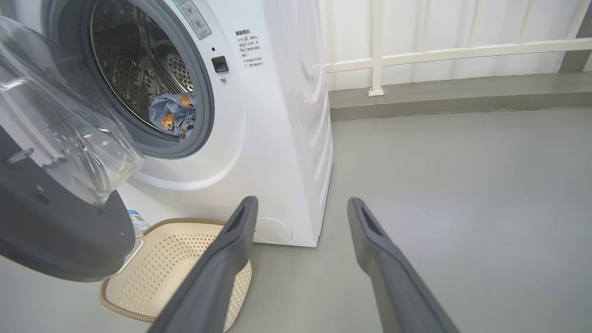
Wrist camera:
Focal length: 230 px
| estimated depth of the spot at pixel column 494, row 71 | 1004 mm |
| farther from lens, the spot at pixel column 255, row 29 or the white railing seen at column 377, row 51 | the white railing seen at column 377, row 51 |
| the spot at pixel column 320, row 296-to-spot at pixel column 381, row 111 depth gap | 523 mm |
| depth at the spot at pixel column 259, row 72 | 310 mm |
